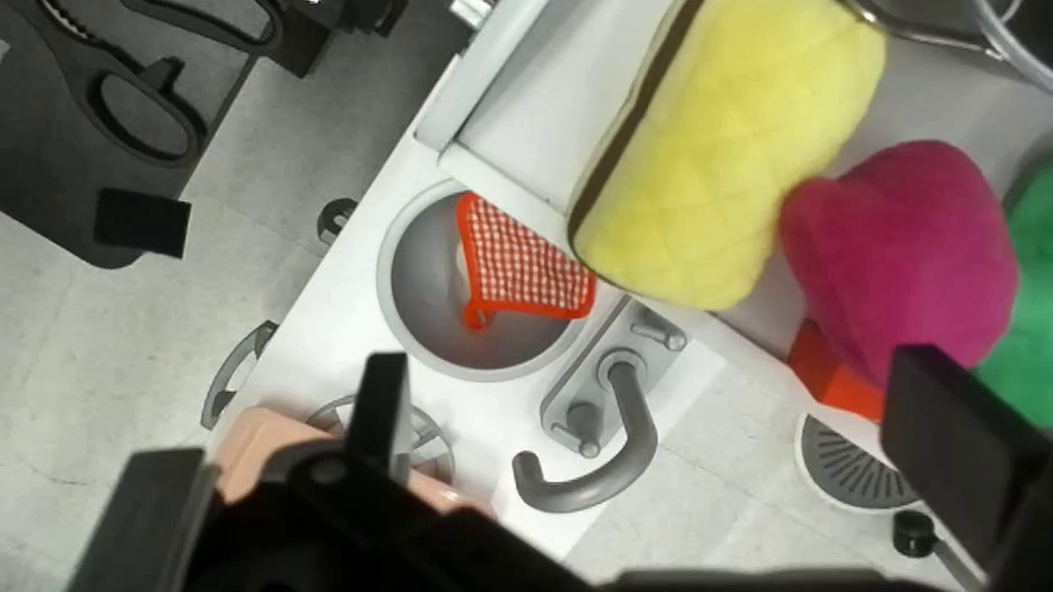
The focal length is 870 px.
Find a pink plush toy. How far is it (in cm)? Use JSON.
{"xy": [895, 234], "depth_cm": 19.5}
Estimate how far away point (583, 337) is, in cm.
67.8
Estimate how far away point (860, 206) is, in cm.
19.8
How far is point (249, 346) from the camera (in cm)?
80.7
